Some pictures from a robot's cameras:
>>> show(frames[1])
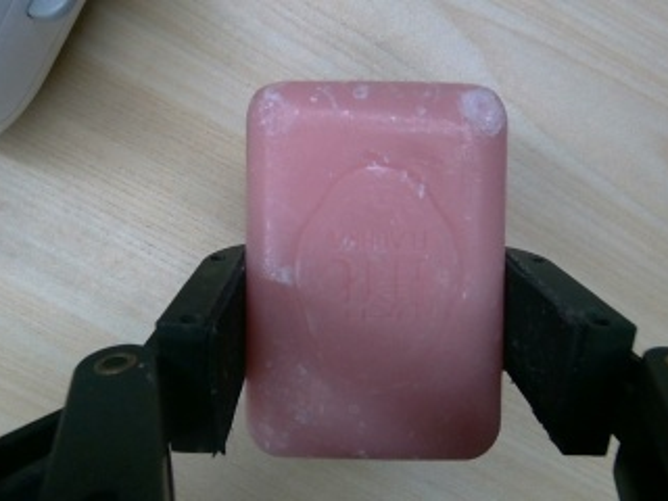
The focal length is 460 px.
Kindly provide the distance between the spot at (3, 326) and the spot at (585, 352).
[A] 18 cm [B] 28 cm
A
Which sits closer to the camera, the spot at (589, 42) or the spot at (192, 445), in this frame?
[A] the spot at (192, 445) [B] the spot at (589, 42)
A
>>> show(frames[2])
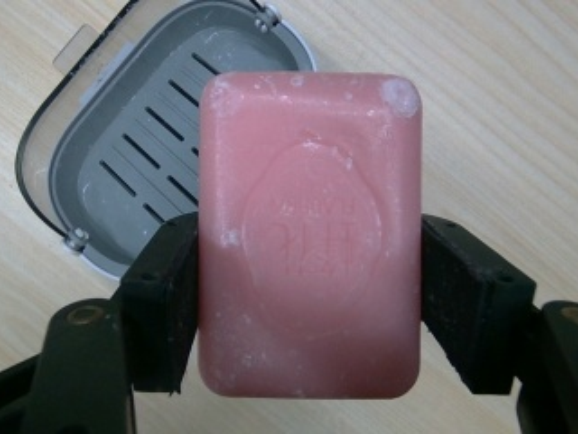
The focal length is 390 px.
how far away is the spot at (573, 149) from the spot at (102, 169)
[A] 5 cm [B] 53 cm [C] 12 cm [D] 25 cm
D
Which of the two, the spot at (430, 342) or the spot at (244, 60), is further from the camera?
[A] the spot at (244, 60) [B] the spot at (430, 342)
B
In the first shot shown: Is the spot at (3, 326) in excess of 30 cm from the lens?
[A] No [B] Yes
A
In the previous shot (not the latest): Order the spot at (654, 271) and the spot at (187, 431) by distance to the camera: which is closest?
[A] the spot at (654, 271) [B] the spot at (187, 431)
B
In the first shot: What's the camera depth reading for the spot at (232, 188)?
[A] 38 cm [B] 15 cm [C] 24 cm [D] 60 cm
B
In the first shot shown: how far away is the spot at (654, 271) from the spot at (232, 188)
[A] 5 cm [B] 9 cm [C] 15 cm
C
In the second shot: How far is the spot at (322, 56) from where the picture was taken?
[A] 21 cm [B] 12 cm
A
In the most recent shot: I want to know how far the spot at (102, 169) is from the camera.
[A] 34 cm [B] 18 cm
B
